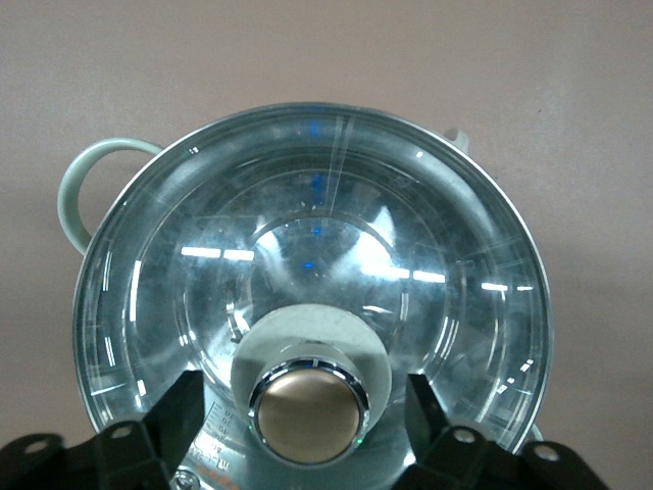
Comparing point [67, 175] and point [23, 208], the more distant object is point [23, 208].
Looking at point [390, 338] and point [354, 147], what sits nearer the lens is point [354, 147].
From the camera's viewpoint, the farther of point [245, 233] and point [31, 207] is point [31, 207].
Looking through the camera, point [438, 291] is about 10.1 inches away.
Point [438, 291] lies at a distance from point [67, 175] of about 8.7 inches.
